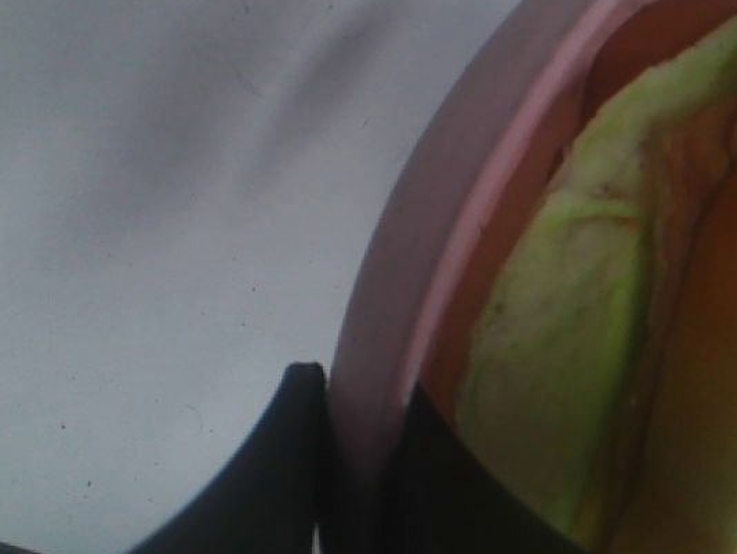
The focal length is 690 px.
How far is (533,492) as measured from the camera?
0.413 ft

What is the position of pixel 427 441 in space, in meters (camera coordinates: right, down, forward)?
(0.007, 0.021, 0.091)

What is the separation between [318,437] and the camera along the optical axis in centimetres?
9.7

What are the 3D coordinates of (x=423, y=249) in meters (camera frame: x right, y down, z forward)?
(0.007, -0.003, 0.086)

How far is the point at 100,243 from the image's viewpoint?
21.3 cm

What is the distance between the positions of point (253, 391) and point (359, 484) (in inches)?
7.19

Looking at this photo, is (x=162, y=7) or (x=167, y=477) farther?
(x=167, y=477)

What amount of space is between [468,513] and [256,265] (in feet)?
0.600

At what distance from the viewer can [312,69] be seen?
23.4 cm

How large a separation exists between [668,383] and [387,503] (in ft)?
0.182

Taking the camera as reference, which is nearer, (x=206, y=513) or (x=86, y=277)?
(x=206, y=513)

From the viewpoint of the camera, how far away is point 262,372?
10.54 inches

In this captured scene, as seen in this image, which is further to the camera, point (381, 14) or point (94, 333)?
point (381, 14)

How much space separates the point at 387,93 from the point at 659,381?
167mm

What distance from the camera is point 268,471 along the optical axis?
0.271 feet

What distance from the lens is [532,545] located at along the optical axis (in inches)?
2.73

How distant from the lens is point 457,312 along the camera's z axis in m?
0.117

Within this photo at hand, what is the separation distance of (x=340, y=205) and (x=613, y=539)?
0.163 m

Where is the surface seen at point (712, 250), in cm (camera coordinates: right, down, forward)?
(5.4, -0.4, 11.1)

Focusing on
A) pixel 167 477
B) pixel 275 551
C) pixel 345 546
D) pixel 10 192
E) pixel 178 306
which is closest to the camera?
pixel 275 551

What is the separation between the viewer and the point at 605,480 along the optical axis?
4.93 inches

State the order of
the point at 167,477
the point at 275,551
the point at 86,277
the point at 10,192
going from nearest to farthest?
the point at 275,551
the point at 10,192
the point at 86,277
the point at 167,477
